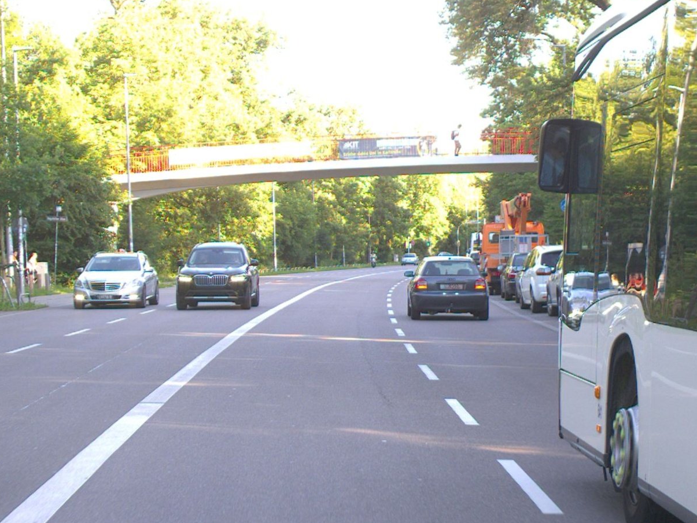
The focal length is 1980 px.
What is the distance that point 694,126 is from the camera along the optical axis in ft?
29.7

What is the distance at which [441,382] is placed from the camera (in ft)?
76.4

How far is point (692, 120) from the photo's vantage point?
1087cm

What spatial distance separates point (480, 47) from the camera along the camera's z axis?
75.0 m

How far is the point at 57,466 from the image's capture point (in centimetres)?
1388

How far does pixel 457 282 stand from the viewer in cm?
4216

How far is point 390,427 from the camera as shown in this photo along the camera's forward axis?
1716 cm

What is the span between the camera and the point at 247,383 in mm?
22371

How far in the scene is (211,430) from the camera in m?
16.7
